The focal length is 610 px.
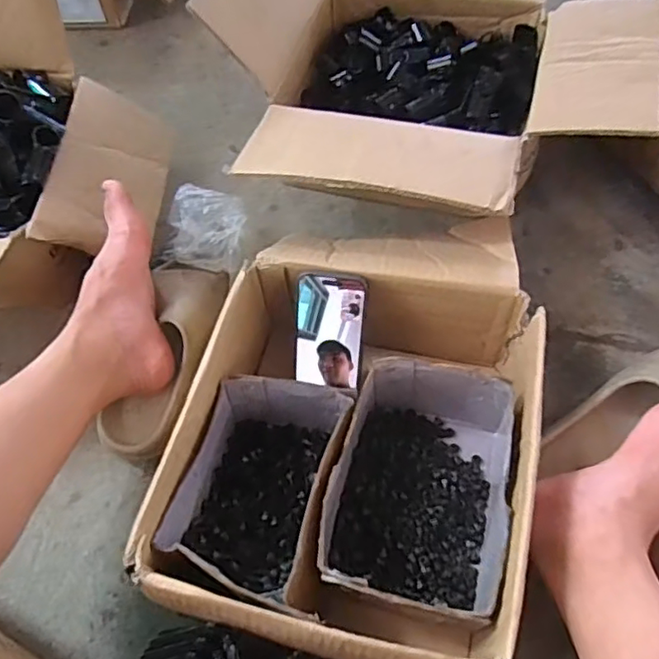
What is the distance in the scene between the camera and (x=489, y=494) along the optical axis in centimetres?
59.3

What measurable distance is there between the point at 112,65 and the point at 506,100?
0.692 metres

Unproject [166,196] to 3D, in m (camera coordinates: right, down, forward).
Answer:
(-0.213, -0.174, 0.793)

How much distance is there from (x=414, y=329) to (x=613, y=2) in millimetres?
503

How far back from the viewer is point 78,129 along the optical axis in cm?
74.6

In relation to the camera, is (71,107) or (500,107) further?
(500,107)

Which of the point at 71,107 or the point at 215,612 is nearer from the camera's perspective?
the point at 215,612

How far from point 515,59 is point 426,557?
673mm

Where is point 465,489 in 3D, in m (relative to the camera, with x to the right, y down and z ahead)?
(0.134, 0.158, 0.599)

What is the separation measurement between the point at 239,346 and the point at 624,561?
0.384m

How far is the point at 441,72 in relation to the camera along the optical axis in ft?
2.732

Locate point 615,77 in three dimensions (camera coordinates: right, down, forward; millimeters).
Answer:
(327, -289, 695)

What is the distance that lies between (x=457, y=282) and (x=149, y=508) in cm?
34.7

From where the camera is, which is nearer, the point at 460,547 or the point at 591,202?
the point at 460,547

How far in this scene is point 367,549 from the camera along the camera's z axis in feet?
1.834

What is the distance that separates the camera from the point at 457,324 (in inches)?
24.86

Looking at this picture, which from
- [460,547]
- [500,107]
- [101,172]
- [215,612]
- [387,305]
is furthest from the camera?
[500,107]

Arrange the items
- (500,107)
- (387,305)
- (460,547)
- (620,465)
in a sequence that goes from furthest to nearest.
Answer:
(500,107) → (387,305) → (460,547) → (620,465)

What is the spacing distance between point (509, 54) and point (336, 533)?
2.252 ft

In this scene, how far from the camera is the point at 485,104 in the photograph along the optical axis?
2.631ft

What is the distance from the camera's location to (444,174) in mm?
635

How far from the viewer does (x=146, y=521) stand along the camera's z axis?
0.486m

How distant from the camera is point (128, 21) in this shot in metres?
1.070
